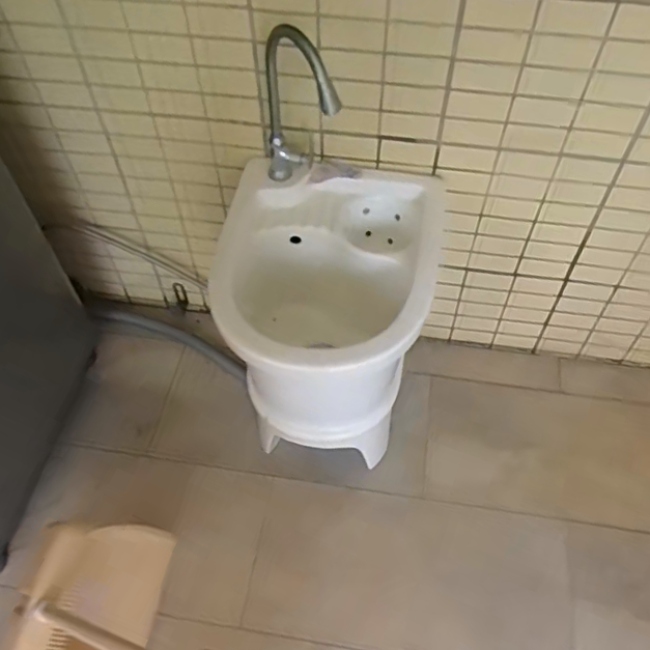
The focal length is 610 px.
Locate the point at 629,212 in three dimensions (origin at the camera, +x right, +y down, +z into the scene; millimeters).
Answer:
(565, -209, 1133)

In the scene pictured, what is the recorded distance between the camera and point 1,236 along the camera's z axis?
111.7 centimetres

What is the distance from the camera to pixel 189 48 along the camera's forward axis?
1.00 metres

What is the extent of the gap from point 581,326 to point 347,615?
824 mm

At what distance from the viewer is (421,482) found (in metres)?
1.34

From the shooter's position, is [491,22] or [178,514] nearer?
[491,22]

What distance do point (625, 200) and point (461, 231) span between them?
29.9cm

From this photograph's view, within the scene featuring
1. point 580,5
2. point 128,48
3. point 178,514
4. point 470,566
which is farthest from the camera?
point 178,514

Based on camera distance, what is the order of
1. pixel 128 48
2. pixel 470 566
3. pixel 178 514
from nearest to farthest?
pixel 128 48 → pixel 470 566 → pixel 178 514

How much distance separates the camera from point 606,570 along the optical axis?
4.123ft

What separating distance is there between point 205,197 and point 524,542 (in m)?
0.95

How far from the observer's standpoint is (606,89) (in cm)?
93.7

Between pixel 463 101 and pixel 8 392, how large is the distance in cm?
106.6

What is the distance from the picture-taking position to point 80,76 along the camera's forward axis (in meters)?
1.11

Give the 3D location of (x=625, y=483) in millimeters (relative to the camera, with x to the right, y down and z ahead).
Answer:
(664, 350, 1343)

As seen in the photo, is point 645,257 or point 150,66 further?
point 645,257

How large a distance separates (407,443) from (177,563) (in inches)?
21.90

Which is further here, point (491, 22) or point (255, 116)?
point (255, 116)

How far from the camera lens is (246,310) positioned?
1229mm

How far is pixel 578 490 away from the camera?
133.2cm

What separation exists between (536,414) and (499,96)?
74.0 cm

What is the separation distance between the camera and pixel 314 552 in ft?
4.11

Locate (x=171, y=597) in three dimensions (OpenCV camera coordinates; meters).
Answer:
(-0.300, 0.532, 1.186)
